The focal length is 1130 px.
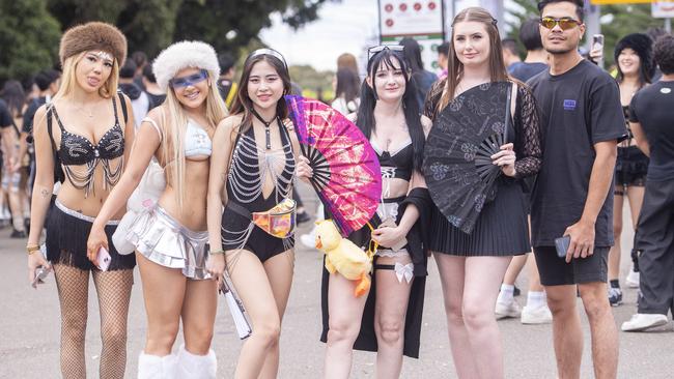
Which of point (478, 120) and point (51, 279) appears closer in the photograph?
point (478, 120)

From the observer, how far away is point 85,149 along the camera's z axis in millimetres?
5801

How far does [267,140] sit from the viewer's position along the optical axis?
5.59 m

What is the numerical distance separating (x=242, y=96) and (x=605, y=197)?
74.1 inches

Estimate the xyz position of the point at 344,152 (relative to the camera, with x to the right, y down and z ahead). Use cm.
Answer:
(4, -18, 548)

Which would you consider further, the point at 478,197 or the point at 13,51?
the point at 13,51

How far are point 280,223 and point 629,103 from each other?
409 centimetres

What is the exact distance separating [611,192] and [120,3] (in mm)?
19012

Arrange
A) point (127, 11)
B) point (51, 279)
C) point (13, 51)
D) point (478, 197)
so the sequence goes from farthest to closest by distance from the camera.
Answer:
point (127, 11) → point (13, 51) → point (51, 279) → point (478, 197)

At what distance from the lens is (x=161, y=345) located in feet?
18.7

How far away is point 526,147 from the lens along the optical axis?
18.2 ft

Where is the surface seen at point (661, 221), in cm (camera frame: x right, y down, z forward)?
(235, 23, 816)

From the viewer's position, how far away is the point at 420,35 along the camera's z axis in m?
14.9

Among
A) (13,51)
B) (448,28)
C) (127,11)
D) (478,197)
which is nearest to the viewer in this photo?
(478,197)

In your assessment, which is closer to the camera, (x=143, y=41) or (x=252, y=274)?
(x=252, y=274)

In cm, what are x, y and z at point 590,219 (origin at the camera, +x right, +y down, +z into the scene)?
(126, 15, 559)

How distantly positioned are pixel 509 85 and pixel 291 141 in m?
1.11

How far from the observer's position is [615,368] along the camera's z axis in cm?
578

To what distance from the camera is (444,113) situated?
18.1 ft

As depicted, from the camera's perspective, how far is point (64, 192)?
5875mm

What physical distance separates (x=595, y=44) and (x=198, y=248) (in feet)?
11.6

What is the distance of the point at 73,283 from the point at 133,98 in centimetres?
560

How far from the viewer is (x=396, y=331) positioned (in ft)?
18.4
